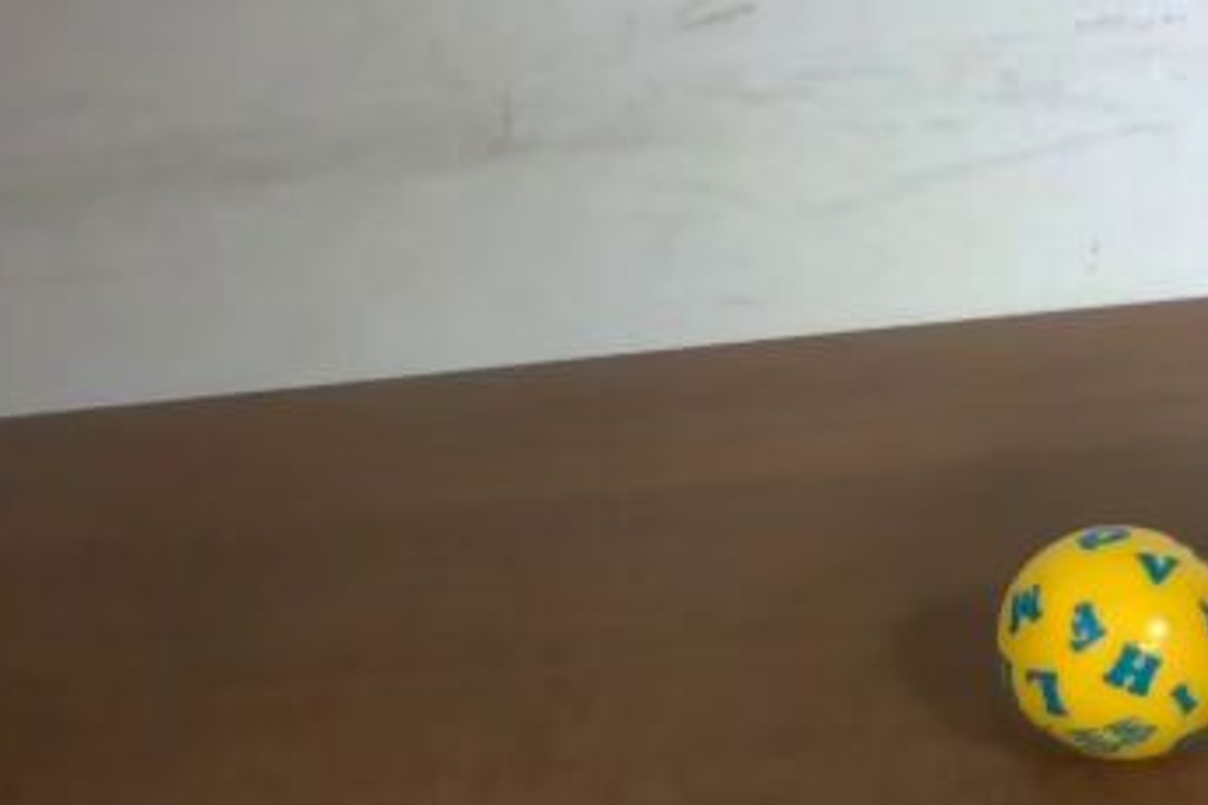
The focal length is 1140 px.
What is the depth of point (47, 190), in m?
0.617
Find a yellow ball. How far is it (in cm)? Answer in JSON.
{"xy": [1115, 631], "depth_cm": 31.4}
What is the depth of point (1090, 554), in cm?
32.6
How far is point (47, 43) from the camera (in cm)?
58.3
